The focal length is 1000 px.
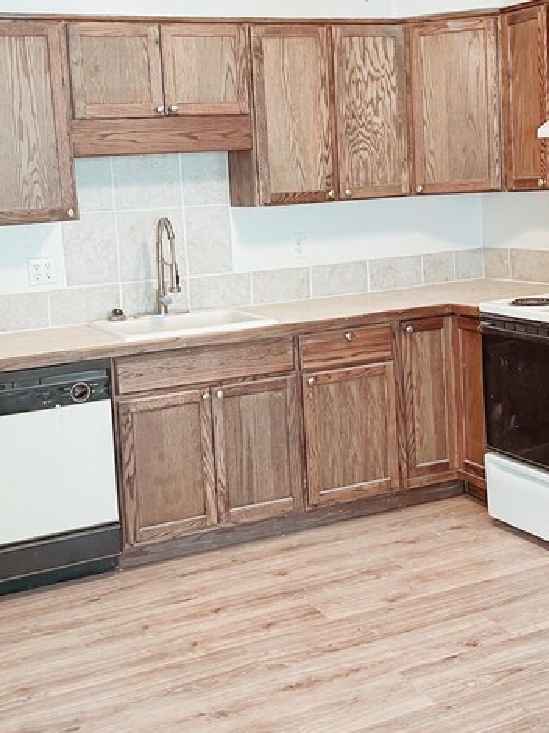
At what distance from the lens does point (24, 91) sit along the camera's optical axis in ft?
12.6

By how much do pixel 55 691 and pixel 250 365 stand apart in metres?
1.50

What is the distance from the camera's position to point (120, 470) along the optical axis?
3.96 m

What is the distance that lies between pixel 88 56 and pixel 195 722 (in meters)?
2.50

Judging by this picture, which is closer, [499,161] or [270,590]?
[270,590]

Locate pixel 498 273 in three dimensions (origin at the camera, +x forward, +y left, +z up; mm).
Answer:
(5102, -1144, 476)

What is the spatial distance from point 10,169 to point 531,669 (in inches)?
101

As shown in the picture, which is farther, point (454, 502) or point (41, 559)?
point (454, 502)

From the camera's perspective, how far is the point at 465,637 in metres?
3.32

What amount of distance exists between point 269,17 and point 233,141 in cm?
58

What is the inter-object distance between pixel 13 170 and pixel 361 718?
2.35m

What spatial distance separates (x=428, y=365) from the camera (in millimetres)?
4489

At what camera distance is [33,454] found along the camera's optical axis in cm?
378

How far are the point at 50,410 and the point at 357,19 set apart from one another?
222cm

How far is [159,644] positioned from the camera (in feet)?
11.3

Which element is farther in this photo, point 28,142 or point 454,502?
point 454,502

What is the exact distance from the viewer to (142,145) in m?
4.05

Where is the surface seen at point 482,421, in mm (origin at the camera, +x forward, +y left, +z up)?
(4424, -913, -239)

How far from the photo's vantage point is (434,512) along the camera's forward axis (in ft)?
14.9

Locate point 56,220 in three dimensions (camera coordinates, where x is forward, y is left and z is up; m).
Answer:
(3.94, 0.86, 0.58)

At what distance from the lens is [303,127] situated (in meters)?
4.35
